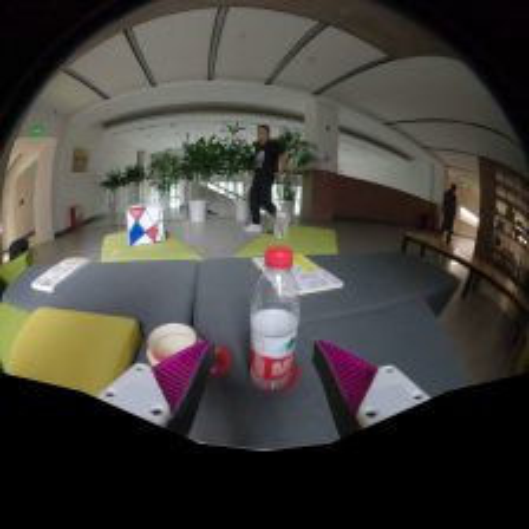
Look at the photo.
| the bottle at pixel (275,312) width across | 2 inches |
